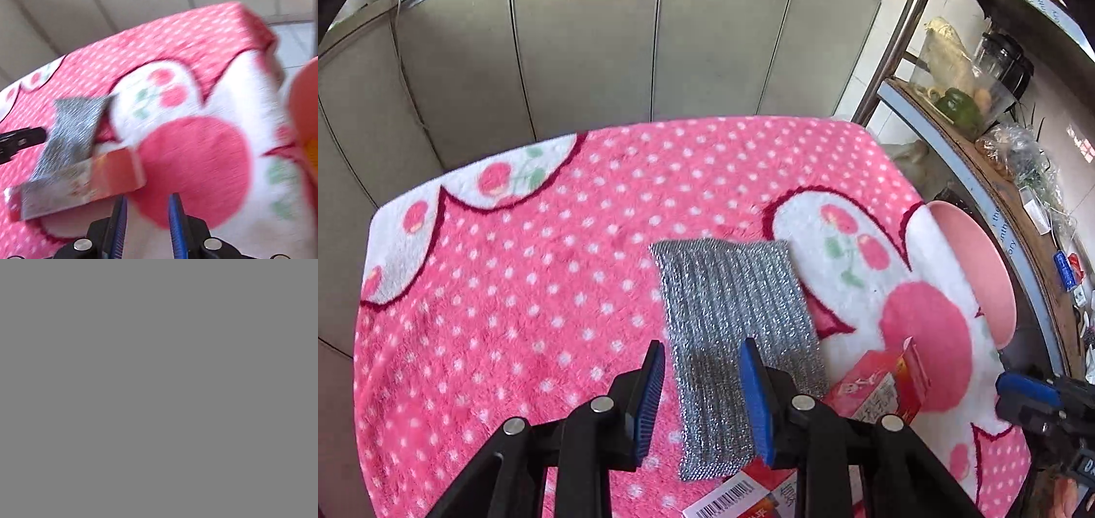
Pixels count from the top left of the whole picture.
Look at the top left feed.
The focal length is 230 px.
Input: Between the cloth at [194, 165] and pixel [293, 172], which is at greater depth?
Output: The cloth at [194, 165].
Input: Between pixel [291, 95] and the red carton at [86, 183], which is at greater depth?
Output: Pixel [291, 95].
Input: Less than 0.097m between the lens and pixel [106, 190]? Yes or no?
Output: No.
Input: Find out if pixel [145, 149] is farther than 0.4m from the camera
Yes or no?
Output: No.
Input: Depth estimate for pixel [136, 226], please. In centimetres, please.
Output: Approximately 17.2cm.
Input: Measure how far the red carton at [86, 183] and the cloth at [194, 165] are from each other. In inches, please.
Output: Approximately 3.7in.
